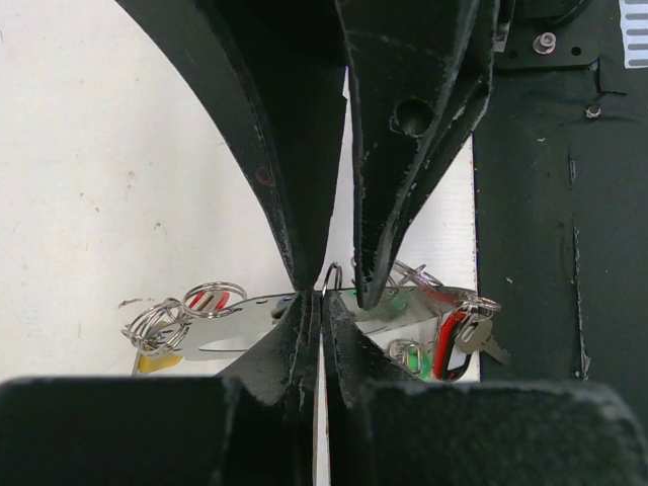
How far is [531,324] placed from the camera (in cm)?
27.2

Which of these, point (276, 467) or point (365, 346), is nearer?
point (276, 467)

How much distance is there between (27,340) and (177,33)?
309 millimetres

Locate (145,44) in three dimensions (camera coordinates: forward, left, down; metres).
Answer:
(0.318, 0.129, -0.144)

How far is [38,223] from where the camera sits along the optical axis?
0.314m

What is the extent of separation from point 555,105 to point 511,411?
11.92 inches

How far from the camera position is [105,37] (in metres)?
0.322

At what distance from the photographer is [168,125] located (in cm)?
31.0

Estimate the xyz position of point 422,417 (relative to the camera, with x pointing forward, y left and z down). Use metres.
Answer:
(0.032, -0.007, 0.013)

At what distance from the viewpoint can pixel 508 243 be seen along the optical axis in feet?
0.914

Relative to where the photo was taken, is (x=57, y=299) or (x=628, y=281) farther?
(x=57, y=299)

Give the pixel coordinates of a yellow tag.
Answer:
[153,363]

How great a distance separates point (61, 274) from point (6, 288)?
0.141ft

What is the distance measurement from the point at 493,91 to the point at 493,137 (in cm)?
3.1

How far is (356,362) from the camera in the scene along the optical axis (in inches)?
3.33

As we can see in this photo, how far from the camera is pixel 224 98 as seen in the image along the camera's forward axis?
94mm

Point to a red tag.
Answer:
(449,339)

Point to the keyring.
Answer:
(216,312)

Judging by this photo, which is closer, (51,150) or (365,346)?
(365,346)

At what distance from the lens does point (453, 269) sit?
28.1 cm
